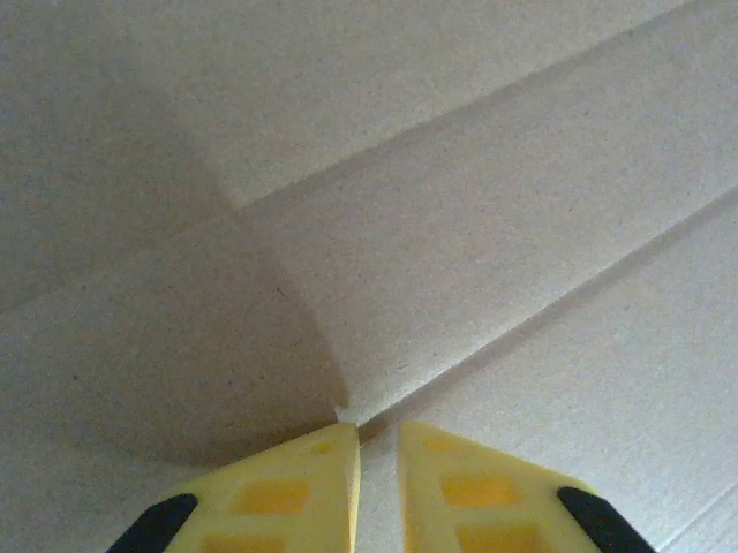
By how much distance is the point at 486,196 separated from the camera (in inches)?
3.67

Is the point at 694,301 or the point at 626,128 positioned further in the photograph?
the point at 694,301

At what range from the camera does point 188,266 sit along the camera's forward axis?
74 millimetres

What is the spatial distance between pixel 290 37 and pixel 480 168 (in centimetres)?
4.3

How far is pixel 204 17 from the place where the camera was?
0.066 meters

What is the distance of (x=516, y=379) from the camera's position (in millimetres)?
110

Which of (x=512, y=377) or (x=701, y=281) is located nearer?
(x=512, y=377)

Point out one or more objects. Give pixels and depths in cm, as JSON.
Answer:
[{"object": "cardboard", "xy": [461, 230], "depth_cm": 9.3}]

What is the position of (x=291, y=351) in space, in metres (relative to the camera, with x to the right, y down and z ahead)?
(-0.015, 0.014, 0.085)

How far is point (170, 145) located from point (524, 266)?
7.5 centimetres

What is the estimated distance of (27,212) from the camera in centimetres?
6.4

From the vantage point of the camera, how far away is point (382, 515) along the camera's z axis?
0.104 metres

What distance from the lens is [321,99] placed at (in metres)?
0.076

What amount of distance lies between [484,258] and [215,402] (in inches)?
2.40

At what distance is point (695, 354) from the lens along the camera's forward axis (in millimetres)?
137

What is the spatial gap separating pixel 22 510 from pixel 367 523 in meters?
0.066

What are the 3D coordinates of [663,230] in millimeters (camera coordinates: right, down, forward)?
(77, -12, 117)

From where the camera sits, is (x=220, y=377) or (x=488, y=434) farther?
(x=488, y=434)
